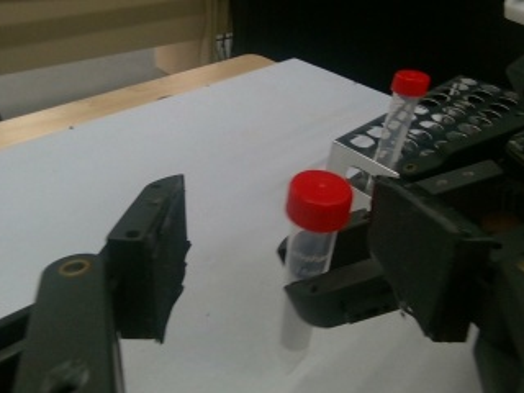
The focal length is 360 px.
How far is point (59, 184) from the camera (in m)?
0.326
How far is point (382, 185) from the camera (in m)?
0.094
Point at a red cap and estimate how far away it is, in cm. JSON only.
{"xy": [320, 194], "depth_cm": 10.9}
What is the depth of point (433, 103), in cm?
33.7
